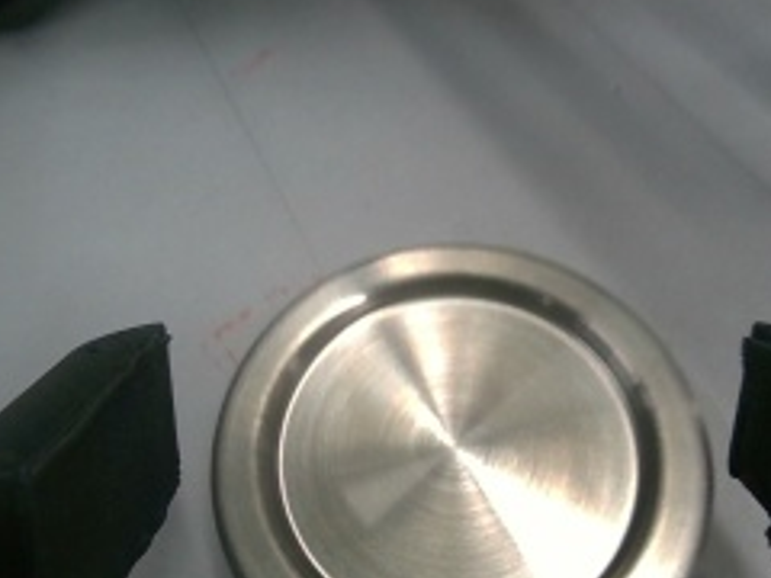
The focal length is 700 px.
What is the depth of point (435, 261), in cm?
11.8
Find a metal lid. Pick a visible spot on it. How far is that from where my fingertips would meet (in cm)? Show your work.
Where the fingertips would meet: at (446, 361), depth: about 11.2 cm
Metal lid: at (460, 473), depth: about 10.0 cm
Forward = object depth - fingertip depth = 10.0 - 11.2 = -1.2 cm
Right of the fingertips: about 0.1 cm
Down from the fingertips: about 1.5 cm
Total distance = sqrt(forward^2 + right^2 + down^2) = sqrt((-1.2)^2 + 0.1^2 + 1.5^2) = 1.9 cm
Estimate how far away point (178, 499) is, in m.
0.118
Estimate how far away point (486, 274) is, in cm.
11.6
